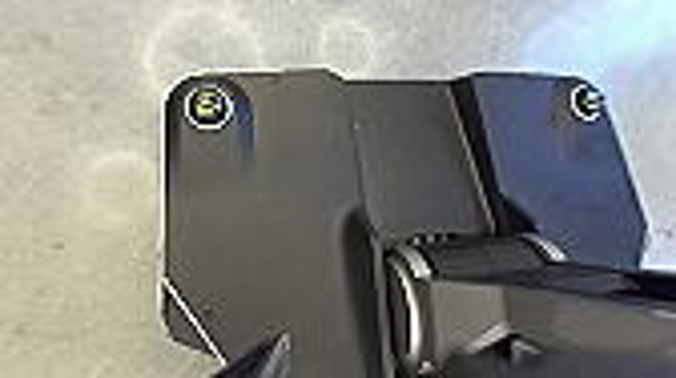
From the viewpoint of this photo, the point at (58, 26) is 69.7cm away.
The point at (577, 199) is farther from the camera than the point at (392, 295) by 15.0cm.
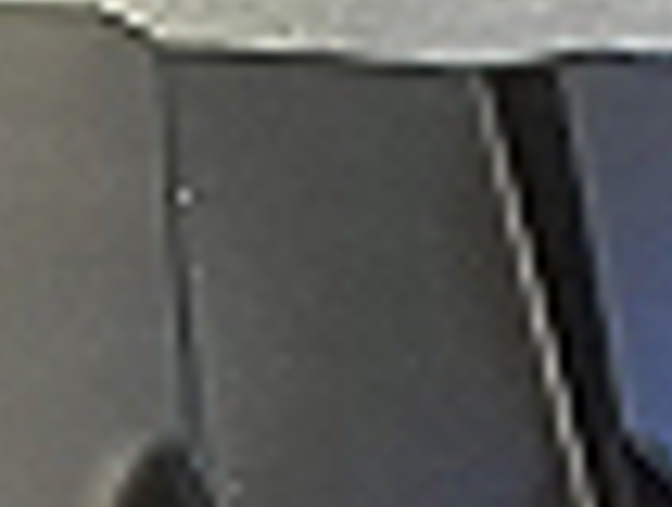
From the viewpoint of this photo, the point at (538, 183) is 56.8cm away.
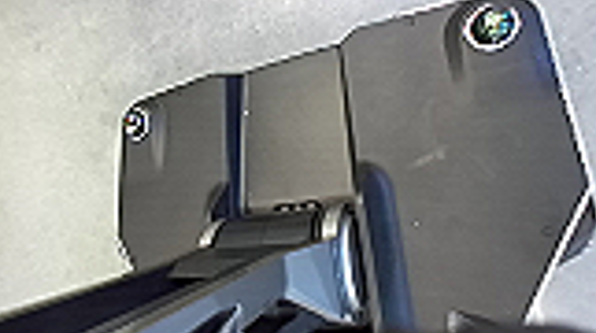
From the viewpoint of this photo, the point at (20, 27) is 112.5cm away.
